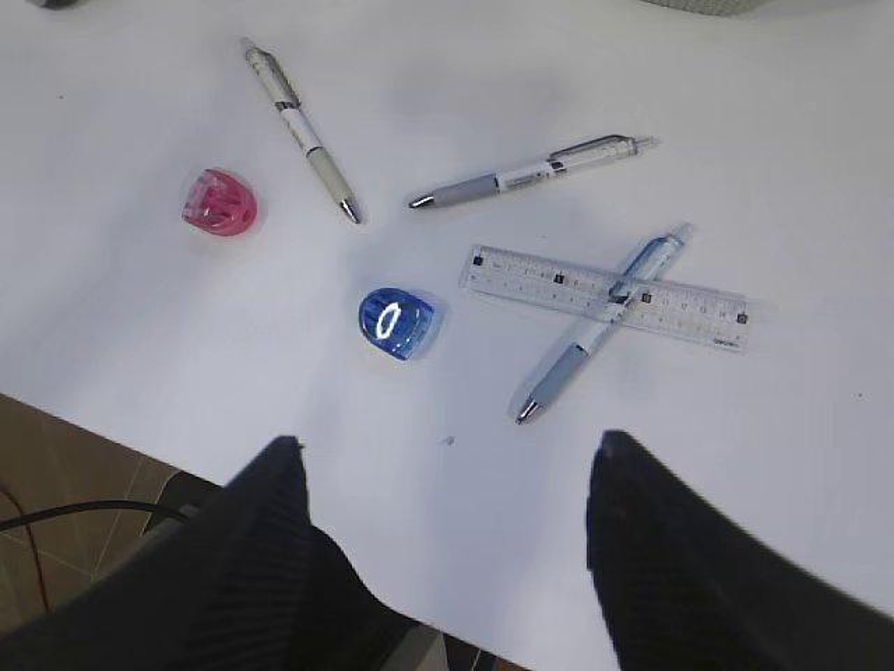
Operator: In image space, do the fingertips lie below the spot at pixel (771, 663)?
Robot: nope
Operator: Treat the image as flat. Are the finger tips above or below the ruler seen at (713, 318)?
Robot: below
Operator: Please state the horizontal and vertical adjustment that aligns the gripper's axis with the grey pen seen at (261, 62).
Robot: left by 0.109 meters, then up by 0.035 meters
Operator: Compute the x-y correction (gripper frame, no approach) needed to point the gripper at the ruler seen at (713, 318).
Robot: right by 0.153 meters, then down by 0.088 meters
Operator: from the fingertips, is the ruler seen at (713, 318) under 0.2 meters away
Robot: nope
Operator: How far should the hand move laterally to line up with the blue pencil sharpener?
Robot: left by 0.023 meters
